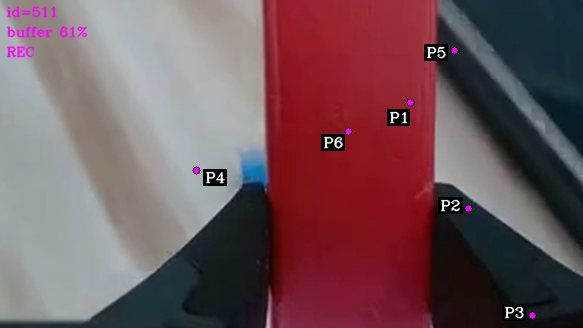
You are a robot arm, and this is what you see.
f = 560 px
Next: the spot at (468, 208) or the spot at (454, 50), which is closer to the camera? The spot at (468, 208)
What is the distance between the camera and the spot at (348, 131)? 9.7 centimetres
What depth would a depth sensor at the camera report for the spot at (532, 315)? 6.2 centimetres
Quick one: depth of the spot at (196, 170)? 29.7 centimetres
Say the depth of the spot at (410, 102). 9.6 centimetres
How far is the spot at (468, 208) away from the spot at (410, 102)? 2.0 centimetres
